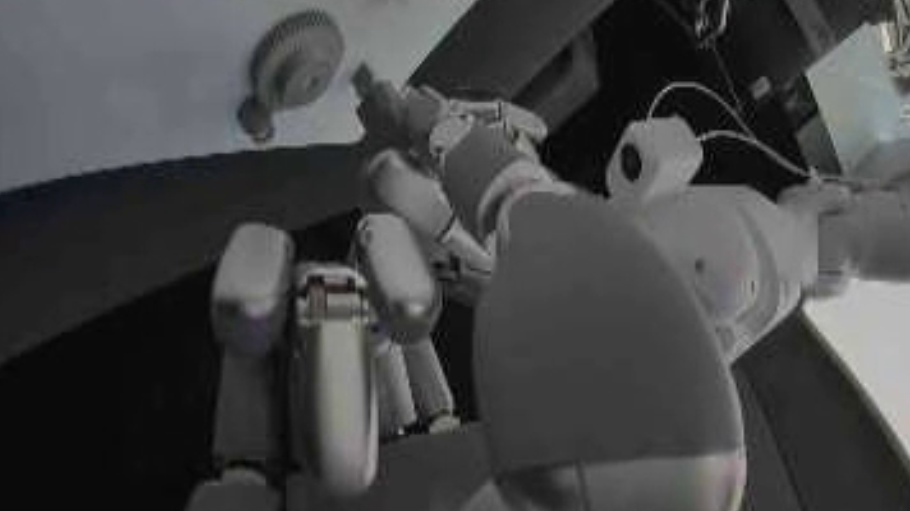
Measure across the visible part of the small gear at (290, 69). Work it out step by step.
Actual size ≈ 6.5 cm
Opposite edges: (266, 119), (320, 11)
Apparent size = √((320 − 266)² + (119 − 11)²) = 121 px
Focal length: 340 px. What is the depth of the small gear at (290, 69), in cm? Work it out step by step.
Depth = focal length × actual size ÷ apparent size = 340 × 6.5 ÷ 121 = 18.3 cm
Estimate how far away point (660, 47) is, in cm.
246.5
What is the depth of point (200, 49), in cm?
13.1
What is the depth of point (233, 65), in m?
0.156
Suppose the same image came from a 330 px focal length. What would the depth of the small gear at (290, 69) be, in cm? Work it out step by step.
Depth = focal length × actual size ÷ apparent size = 330 × 6.5 ÷ 121 = 17.7 cm
